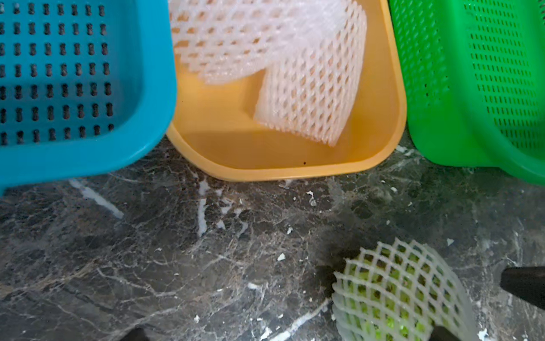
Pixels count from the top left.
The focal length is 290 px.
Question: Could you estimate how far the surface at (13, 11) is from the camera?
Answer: 9 inches

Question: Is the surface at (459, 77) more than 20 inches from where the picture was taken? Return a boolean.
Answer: false

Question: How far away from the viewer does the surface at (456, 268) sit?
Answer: 10 inches

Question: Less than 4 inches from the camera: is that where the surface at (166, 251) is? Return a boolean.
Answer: false

